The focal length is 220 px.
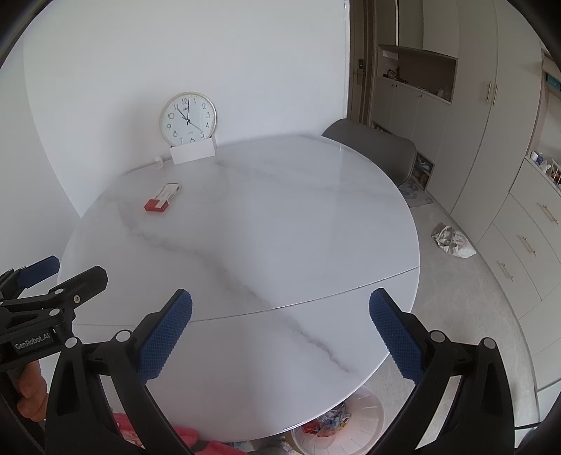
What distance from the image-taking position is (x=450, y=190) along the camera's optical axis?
4.818 feet

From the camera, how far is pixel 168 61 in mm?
566

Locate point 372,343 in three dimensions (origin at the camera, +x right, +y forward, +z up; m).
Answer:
(0.167, 0.327, -0.204)

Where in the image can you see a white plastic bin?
[365,420]

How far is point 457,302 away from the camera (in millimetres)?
1009

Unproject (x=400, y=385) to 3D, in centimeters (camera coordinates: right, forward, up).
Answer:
(61.2, 75.9, -79.1)

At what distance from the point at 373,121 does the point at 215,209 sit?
2650 mm

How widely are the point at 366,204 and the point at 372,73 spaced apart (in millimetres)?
2514

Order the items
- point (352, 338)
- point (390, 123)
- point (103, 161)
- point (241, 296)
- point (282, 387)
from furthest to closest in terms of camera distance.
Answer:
point (390, 123)
point (103, 161)
point (241, 296)
point (352, 338)
point (282, 387)

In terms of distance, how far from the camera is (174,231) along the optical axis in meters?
0.550

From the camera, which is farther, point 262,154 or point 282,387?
point 262,154

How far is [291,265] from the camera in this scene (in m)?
0.459

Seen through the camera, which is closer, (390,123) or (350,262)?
(350,262)

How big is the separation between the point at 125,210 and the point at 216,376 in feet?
2.146

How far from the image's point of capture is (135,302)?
39.6 cm

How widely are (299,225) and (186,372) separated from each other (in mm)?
422

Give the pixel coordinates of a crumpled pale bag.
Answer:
(452, 241)

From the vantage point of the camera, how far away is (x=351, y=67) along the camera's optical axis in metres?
2.040

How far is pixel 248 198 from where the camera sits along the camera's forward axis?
0.628m
